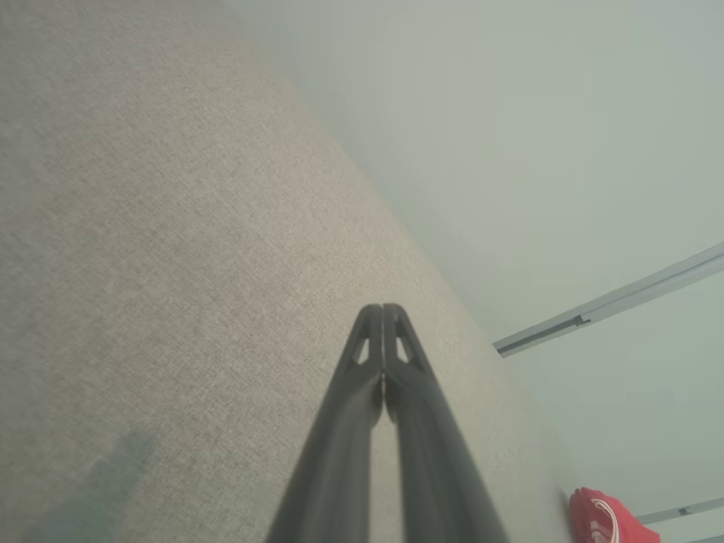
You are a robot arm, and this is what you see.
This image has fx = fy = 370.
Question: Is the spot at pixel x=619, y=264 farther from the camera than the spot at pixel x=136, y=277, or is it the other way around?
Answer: My answer is the spot at pixel x=619, y=264.

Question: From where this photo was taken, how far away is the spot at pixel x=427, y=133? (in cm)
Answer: 73.5 cm or so.

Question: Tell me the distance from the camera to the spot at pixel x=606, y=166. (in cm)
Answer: Depth: 66.5 cm.

